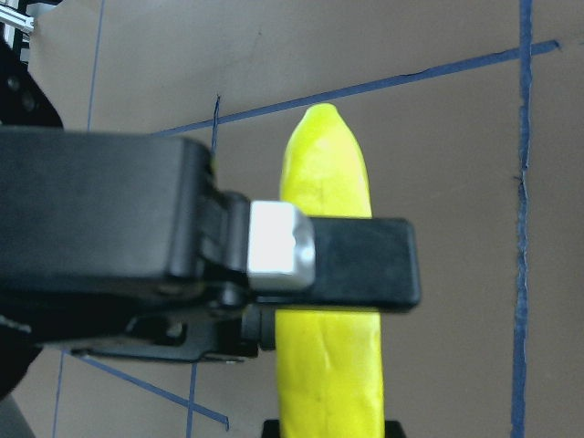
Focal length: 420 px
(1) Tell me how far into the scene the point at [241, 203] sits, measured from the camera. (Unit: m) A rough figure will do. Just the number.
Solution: 0.09
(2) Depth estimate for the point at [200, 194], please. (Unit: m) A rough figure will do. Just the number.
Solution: 0.08
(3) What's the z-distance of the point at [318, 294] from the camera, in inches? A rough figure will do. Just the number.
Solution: 4
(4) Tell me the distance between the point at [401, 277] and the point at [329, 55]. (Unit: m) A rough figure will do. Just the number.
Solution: 0.44
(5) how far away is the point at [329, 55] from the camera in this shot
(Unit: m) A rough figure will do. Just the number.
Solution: 0.49
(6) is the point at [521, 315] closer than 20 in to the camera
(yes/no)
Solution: yes
